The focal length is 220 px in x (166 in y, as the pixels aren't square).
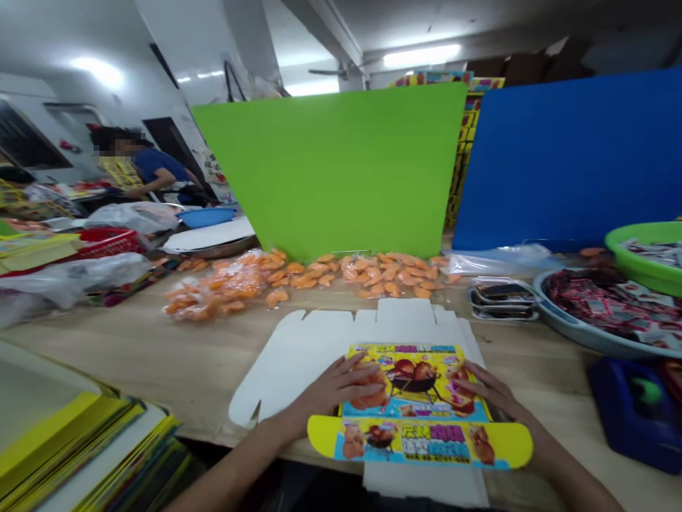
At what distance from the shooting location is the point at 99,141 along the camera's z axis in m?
1.568

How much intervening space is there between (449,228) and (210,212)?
1235mm

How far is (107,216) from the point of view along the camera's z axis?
1.058 meters

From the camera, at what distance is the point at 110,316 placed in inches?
27.56

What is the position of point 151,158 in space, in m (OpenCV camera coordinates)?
(-1.339, -0.917, 1.722)

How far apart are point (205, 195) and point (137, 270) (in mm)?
1438

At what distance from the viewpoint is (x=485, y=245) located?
30.13 inches

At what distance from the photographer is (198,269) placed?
0.975 metres

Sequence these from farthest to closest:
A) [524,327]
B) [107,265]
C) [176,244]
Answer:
1. [176,244]
2. [107,265]
3. [524,327]

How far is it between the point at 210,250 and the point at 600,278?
126.7 cm

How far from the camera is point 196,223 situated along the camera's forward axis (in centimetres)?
120.8

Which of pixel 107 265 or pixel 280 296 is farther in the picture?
pixel 107 265

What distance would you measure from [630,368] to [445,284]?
14.85 inches

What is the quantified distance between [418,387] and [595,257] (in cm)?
86.6

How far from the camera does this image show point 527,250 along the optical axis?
0.734 m

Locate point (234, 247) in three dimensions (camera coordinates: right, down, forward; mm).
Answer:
(-446, -46, 998)

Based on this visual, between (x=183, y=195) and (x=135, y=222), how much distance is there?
1.005m

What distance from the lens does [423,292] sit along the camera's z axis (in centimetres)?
61.6

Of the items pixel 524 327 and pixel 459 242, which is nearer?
pixel 524 327

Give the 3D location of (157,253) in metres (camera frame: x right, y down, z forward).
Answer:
(-0.780, -0.011, 1.036)

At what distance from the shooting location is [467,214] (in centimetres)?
71.8

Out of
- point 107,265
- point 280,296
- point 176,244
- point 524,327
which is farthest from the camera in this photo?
point 176,244

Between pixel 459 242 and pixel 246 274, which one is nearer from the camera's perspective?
pixel 246 274
